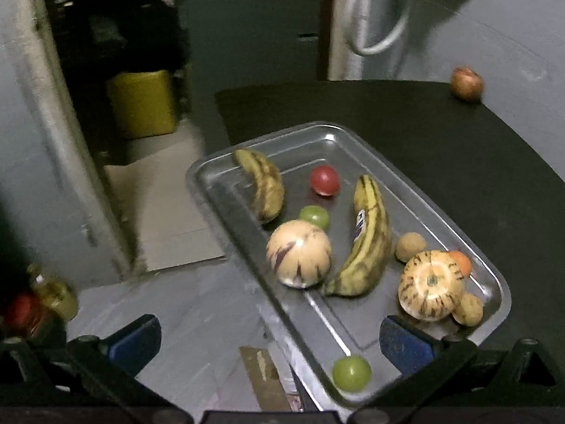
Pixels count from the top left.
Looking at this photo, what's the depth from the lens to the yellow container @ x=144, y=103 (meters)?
1.556 m
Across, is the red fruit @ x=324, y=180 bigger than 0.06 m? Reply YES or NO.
NO
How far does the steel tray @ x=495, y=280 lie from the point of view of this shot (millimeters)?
267 mm
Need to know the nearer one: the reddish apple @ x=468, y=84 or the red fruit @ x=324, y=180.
the red fruit
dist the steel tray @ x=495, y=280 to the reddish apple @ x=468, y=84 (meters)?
0.409 m
